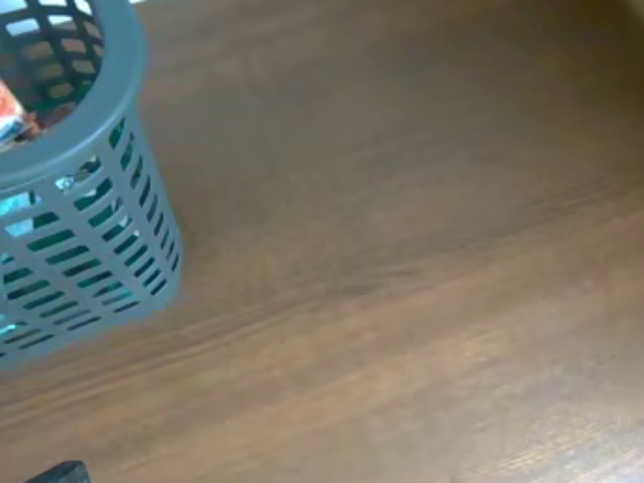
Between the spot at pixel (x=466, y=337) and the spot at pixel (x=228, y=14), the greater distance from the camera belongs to the spot at pixel (x=228, y=14).
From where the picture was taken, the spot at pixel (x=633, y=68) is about 25.5 inches away.
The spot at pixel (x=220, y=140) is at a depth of 25.0 inches.
